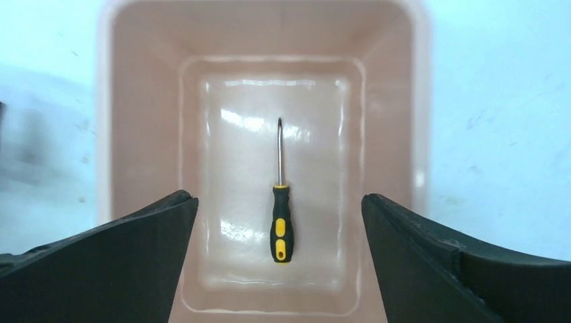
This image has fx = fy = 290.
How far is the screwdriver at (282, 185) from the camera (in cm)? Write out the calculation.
True span ≈ 15.1 cm
Edge pixels: (282, 123), (282, 263)
Span in pixels = 263 − 123 = 140 px
Depth = focal length × true span / span in pixels = 290 × 15.1 / 140 = 31.3 cm
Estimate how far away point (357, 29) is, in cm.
22.7
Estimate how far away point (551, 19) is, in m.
0.318
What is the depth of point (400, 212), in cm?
10.9
